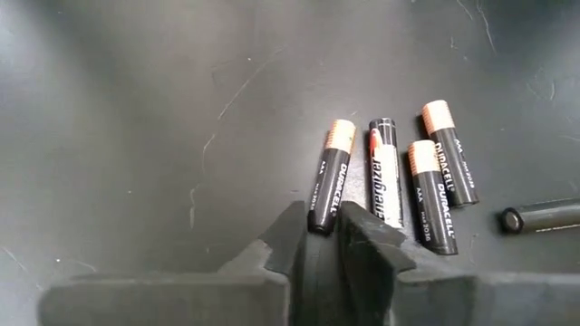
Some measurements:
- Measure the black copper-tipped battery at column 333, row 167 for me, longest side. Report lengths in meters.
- about 0.043 metres
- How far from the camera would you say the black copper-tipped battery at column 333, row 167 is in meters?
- about 0.106 metres
